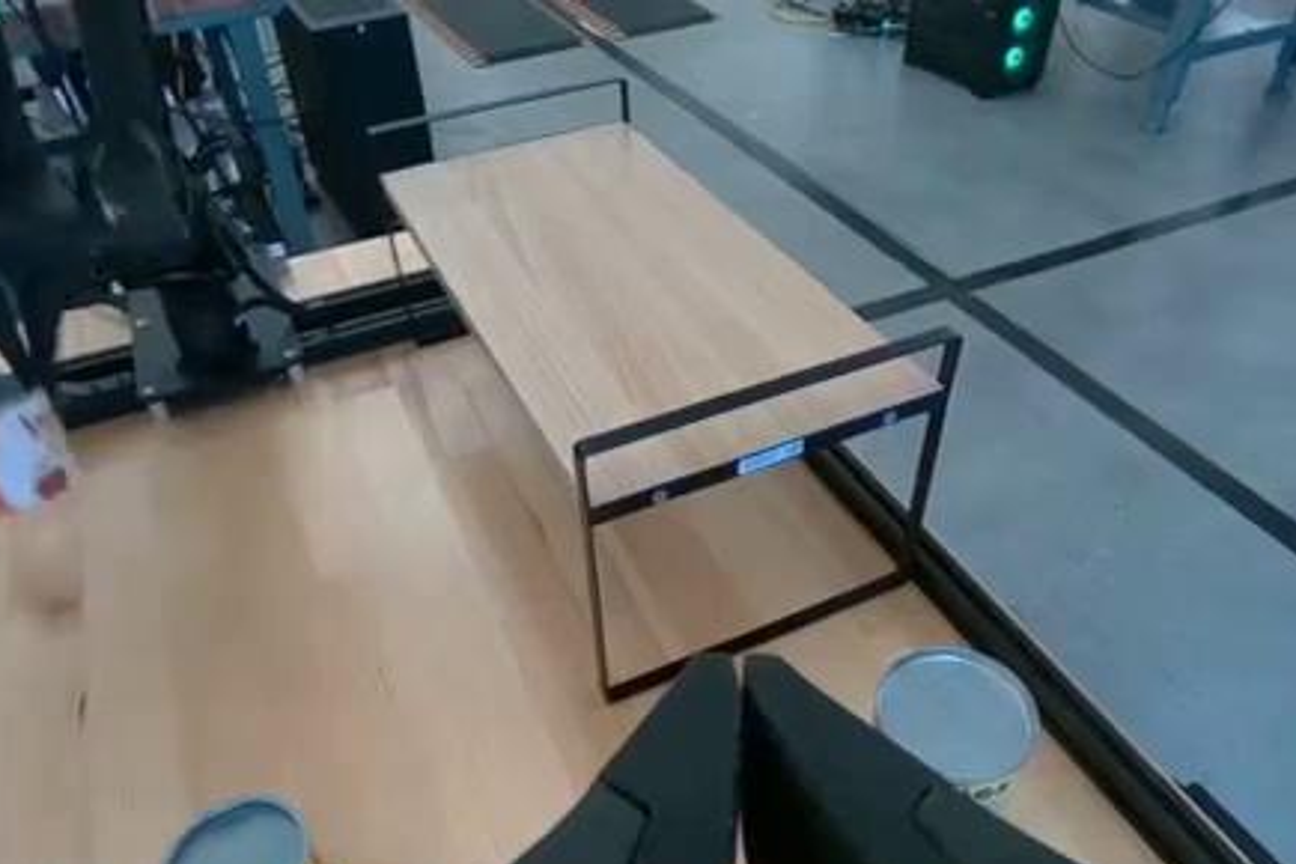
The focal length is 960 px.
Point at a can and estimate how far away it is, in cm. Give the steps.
Pixel: (242, 850)
Opposite edges: (178, 842), (312, 848)
Apparent span = sqrt((312 - 178)**2 + (848 - 842)**2) = 134 px
Physical span ~ 6.0 cm
Depth = focal length * physical span / apparent span = 960 * 6.0 / 134 = 43.0 cm
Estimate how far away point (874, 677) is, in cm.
54.1
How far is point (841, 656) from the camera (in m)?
0.55
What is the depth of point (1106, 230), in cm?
266.5
